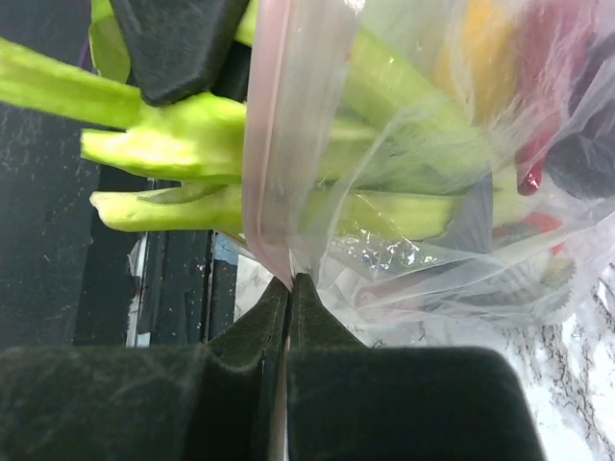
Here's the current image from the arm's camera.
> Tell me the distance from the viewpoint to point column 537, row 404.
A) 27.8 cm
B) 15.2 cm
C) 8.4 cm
A) 27.8 cm
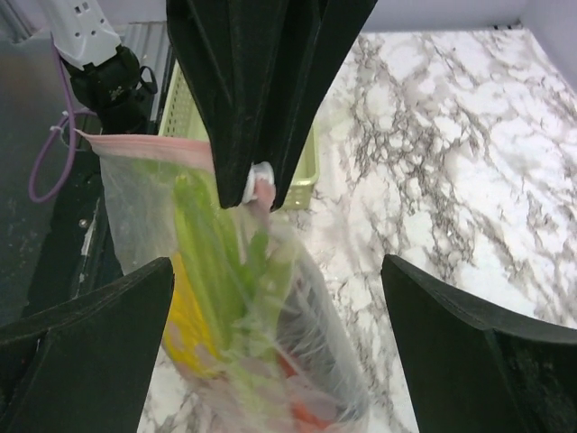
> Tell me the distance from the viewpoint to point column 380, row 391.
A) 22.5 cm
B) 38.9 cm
B) 38.9 cm
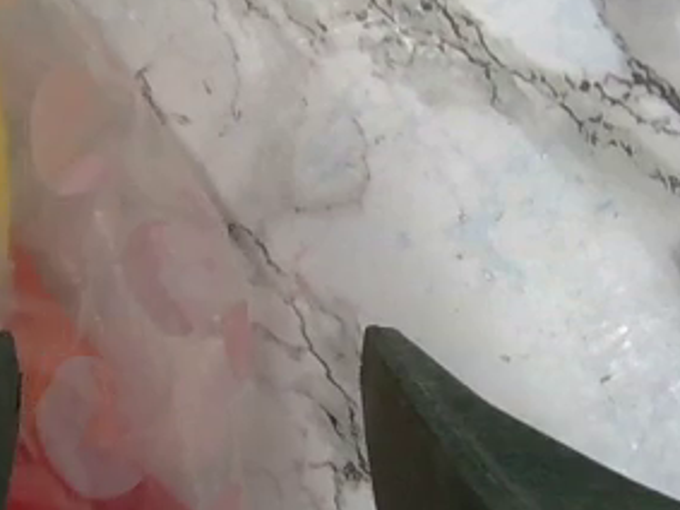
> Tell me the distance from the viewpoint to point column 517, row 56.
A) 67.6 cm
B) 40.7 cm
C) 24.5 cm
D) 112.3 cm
C) 24.5 cm
